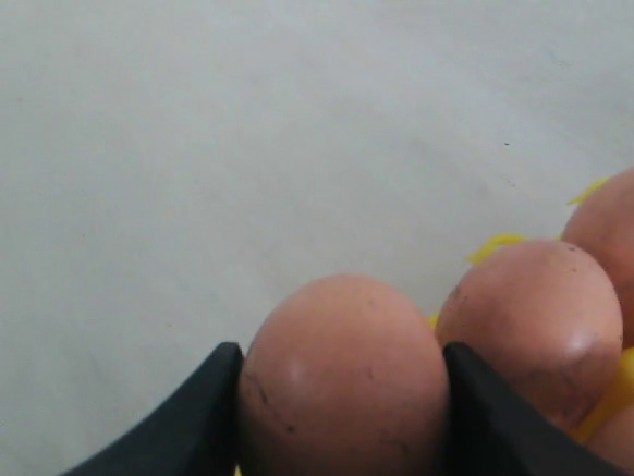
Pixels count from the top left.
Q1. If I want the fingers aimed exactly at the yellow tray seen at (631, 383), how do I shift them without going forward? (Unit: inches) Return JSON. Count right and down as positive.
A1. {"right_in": 2.5, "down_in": 0.1}

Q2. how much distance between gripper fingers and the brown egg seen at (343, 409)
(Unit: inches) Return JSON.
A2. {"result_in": 1.3}

